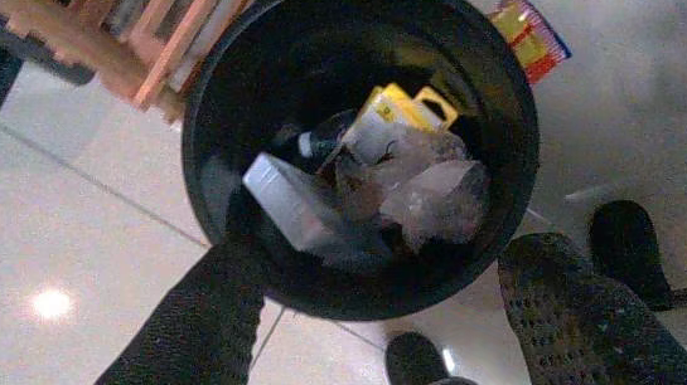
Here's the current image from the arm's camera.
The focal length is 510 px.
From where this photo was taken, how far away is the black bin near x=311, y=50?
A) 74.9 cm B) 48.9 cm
B
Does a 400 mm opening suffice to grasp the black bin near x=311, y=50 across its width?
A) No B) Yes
B
